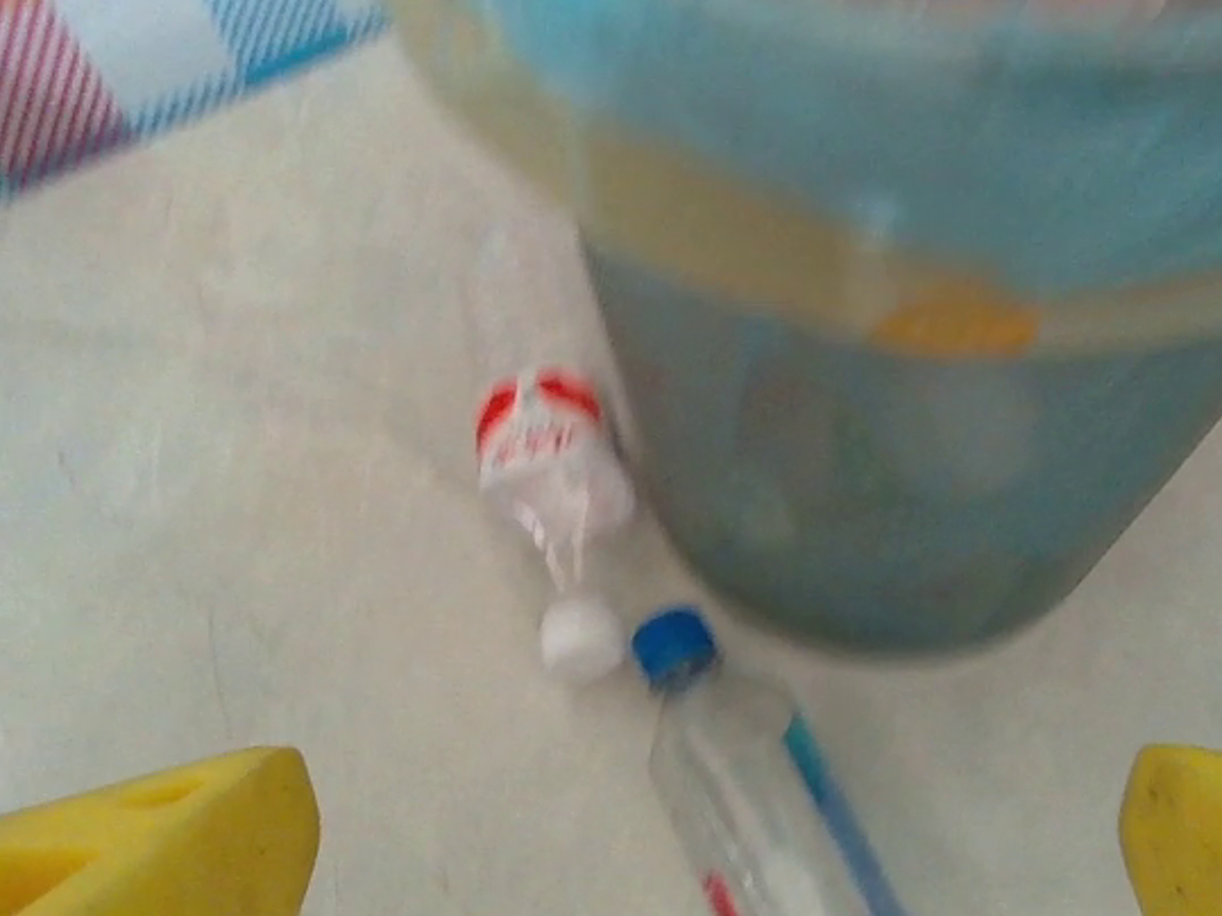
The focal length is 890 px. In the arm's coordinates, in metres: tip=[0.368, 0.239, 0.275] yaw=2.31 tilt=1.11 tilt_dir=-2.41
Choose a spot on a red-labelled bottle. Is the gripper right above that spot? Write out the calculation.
Red-labelled bottle: at (547, 459)
Spot straight below the gripper: below the image
Gap right in the image ≈ -0.065 m
Gap up in the image ≈ 0.187 m
Image right, in the arm's axes = (cos(yaw), sin(yaw)) = (cos(2.31), sin(2.31)) = (-0.674, 0.739)
Image up, in the arm's axes = (-sin(yaw), cos(yaw)) = (-0.739, -0.674)
Move = gap right · image right + gap up · image up = -0.065 · (-0.674, 0.739) + 0.187 · (-0.739, -0.674) = (-0.094, -0.174) m
Goal = tip + move = (0.368, 0.239) + (-0.094, -0.174) = (0.274, 0.065) m
Distance to move = √((-0.094)² + (-0.174)²) = 0.198 m
Lined up (within 0.02 m)? 0.198 ≥ 0.02, so no
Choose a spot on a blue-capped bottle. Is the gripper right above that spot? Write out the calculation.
Blue-capped bottle: at (771, 821)
Spot straight below the gripper: below the image
Gap right in the image ≈ 0.021 m
Gap up in the image ≈ 0.065 m
Image right, in the arm's axes = (cos(yaw), sin(yaw)) = (cos(2.31), sin(2.31)) = (-0.674, 0.739)
Image up, in the arm's axes = (-sin(yaw), cos(yaw)) = (-0.739, -0.674)
Move = gap right · image right + gap up · image up = 0.021 · (-0.674, 0.739) + 0.065 · (-0.739, -0.674) = (-0.062, -0.028) m
Goal = tip + move = (0.368, 0.239) + (-0.062, -0.028) = (0.306, 0.211) m
Distance to move = √((-0.062)² + (-0.028)²) = 0.068 m
Lined up (within 0.02 m)? 0.068 ≥ 0.02, so no
